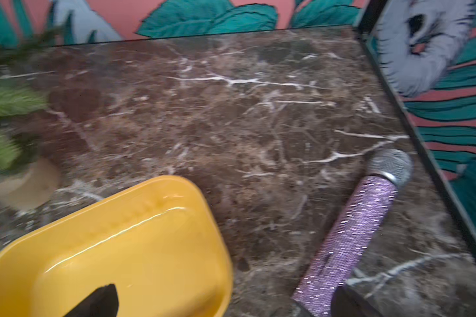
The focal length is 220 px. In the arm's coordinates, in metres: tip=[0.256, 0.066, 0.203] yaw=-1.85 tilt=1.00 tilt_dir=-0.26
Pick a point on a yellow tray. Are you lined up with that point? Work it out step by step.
Yellow tray: pixel (144, 241)
Where the gripper would land if lowered vertically: (229, 305)
Error right in the image ≈ -0.114 m
Error up in the image ≈ 0.071 m
Image right, in the arm's axes = (cos(yaw), sin(yaw)) = (cos(-1.85), sin(-1.85)) = (-0.276, -0.961)
Image up, in the arm's axes = (-sin(yaw), cos(yaw)) = (0.961, -0.276)
Move = error right × image right + error up × image up = -0.114 × (-0.276, -0.961) + 0.071 × (0.961, -0.276) = (0.100, 0.090) m
Goal = tip + move = (0.256, 0.066) + (0.100, 0.090) = (0.356, 0.156) m
Distance to move = √(0.100² + 0.090²) = 0.135 m
Lined up (within 0.02 m)? 0.135 ≥ 0.02, so no
